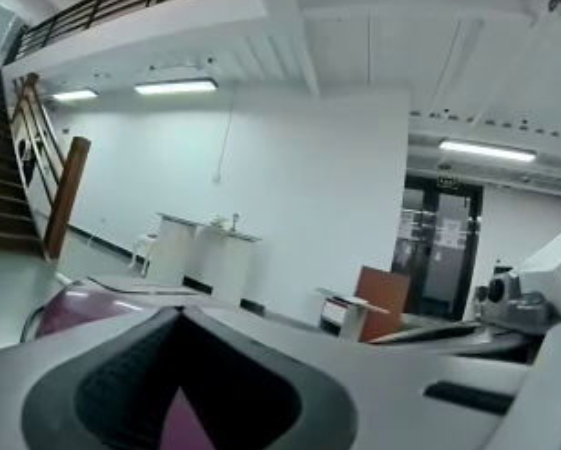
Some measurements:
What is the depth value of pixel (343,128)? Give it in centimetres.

290.8 cm, roughly.

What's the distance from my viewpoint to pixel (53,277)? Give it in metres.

It's roughly 1.763 m from the lens.

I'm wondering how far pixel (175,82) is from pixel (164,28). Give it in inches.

They're about 28.4 in apart.

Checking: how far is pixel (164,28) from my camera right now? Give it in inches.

Approximately 77.2 in.

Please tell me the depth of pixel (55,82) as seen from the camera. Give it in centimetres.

Roughly 327.4 cm.

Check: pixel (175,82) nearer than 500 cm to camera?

Yep

